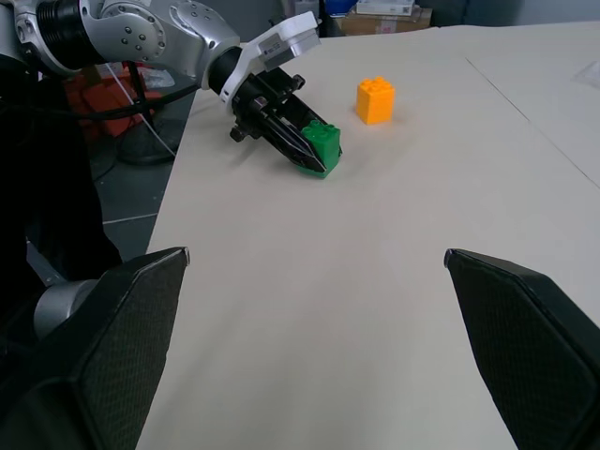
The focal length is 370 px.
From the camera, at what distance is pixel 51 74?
32.9 cm

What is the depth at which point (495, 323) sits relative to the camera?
0.259ft

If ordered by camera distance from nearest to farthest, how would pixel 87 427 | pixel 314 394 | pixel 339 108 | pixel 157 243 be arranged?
pixel 87 427 < pixel 314 394 < pixel 157 243 < pixel 339 108

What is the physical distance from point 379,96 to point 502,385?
0.370 m

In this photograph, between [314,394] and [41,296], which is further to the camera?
[41,296]

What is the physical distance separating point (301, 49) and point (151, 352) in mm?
290

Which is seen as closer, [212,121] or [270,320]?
[270,320]

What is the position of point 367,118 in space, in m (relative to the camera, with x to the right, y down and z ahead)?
(0.080, -0.119, 0.413)

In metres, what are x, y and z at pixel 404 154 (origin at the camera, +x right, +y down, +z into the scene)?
(0.109, -0.070, 0.368)

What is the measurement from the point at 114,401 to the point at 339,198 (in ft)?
0.906

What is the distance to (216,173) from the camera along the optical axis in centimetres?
36.7

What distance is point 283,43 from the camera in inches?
11.87

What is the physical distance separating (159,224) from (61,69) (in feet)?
0.544

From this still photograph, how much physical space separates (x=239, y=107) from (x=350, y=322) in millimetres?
213

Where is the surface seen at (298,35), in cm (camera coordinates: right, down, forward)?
(0.3, -15.5, 30.0)

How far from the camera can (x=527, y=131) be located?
0.389m

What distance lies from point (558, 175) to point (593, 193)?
3.1 centimetres

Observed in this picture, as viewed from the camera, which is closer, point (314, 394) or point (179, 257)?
point (179, 257)

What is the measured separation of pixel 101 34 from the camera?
30.5cm

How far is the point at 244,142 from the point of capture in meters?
0.404

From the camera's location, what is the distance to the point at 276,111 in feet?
1.130

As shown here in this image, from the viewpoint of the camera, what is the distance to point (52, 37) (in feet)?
1.005

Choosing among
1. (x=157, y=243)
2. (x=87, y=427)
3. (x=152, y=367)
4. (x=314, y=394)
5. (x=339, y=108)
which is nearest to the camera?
(x=87, y=427)
